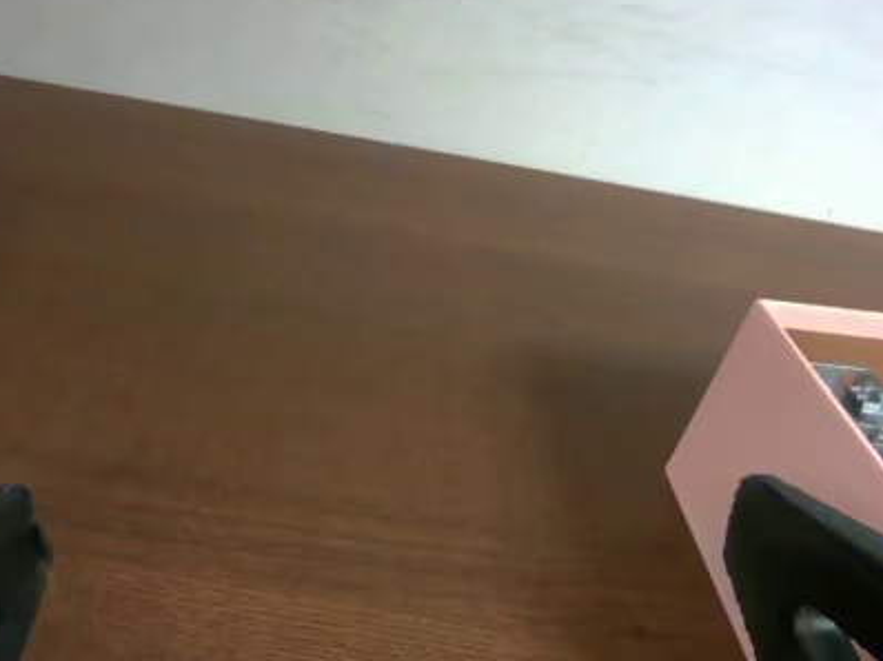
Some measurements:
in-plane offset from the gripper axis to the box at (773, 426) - 5.7 inches to the right, 4.1 inches down.
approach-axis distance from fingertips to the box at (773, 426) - 5.8 inches.
